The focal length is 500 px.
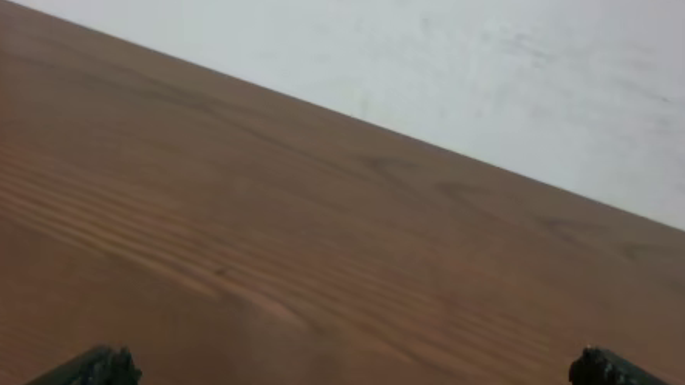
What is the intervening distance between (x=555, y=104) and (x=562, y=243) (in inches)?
6.72

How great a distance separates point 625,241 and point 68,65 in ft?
2.05

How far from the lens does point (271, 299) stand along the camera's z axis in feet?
1.09

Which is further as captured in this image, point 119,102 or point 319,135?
point 319,135

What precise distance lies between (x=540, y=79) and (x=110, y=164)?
449 mm

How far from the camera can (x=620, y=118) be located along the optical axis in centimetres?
56.4

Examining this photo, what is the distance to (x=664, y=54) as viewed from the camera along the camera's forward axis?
0.53 m

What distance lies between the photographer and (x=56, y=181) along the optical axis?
371 millimetres

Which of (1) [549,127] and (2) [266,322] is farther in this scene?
(1) [549,127]

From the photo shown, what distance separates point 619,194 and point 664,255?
9.8cm

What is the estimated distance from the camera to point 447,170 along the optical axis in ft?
1.86

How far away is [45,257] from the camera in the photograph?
1.017 feet

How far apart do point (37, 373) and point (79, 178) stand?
0.569ft

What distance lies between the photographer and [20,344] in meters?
0.26

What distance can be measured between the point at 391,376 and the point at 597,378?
0.754 ft

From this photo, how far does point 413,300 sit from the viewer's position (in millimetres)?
367

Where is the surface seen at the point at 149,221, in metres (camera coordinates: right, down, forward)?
(-0.138, 0.021, 0.362)

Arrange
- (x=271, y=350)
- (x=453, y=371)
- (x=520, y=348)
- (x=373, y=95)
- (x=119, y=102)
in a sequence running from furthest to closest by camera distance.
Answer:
1. (x=373, y=95)
2. (x=119, y=102)
3. (x=520, y=348)
4. (x=453, y=371)
5. (x=271, y=350)

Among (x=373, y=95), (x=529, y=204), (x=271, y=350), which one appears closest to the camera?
(x=271, y=350)

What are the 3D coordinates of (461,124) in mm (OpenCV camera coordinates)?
(143, -82, 601)

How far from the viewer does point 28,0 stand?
626 millimetres

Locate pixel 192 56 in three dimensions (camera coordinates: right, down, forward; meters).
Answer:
(-0.184, -0.167, 0.622)

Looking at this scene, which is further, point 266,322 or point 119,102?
point 119,102
